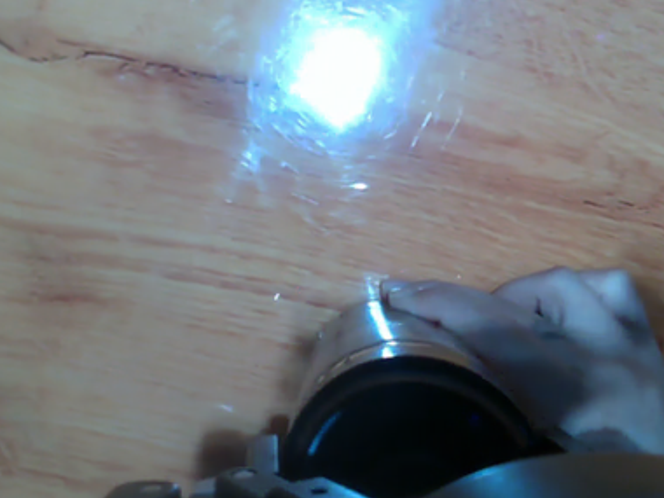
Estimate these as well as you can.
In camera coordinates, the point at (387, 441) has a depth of 0.187 metres.
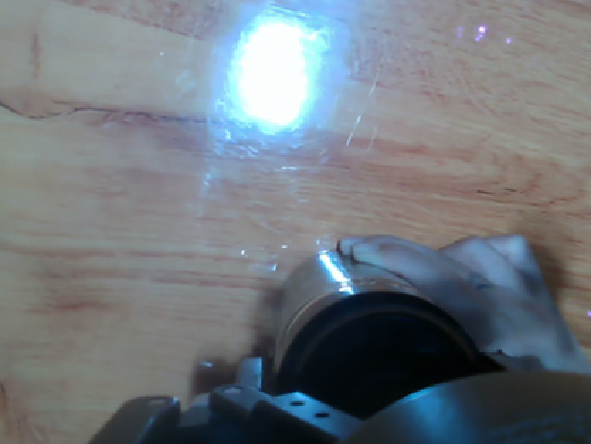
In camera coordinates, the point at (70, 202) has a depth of 0.299 metres.
